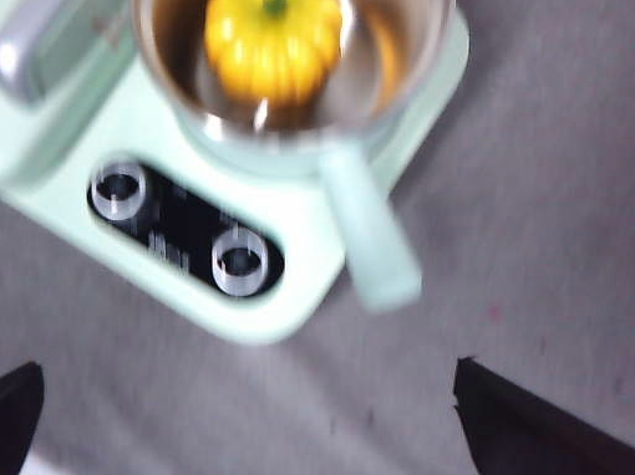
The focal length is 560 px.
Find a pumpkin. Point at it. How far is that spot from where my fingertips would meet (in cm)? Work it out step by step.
Where the fingertips would meet: pixel (252, 378), depth ≈ 12.3 cm
Pumpkin: pixel (274, 25), depth ≈ 30.5 cm
Ahead = object depth - fingertip depth = 30.5 - 12.3 = 18.2 cm
Right of the fingertips ≈ 1.3 cm
Down from the fingertips ≈ -14.9 cm
Total distance = sqrt(ahead^2 + right^2 + down^2) = sqrt(18.2^2 + 1.3^2 + (-14.9)^2) = 23.6 cm
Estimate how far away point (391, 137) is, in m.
0.336
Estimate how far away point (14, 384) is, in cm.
11.0
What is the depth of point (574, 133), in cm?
39.6
